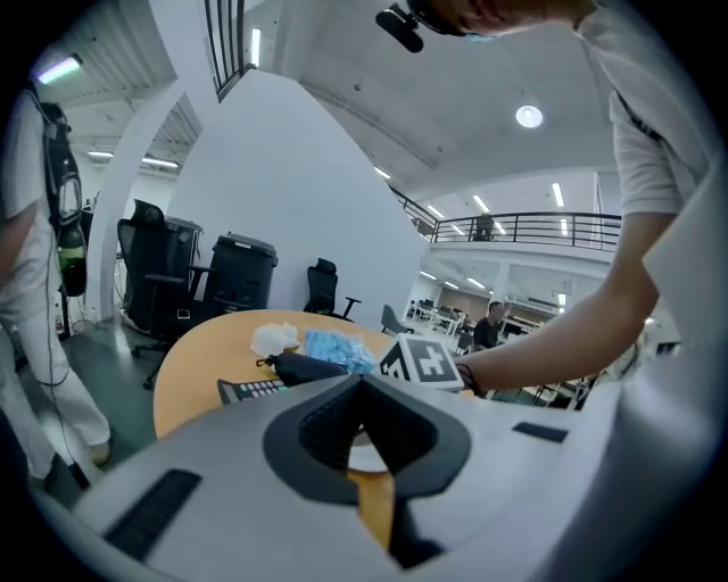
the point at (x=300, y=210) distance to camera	2.0 m
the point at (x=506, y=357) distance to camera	0.2 m
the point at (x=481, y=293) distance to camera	4.9 m
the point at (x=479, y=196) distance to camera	3.9 m
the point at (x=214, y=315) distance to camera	1.2 m
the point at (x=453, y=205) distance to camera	4.5 m
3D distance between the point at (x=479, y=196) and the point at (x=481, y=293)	3.0 m
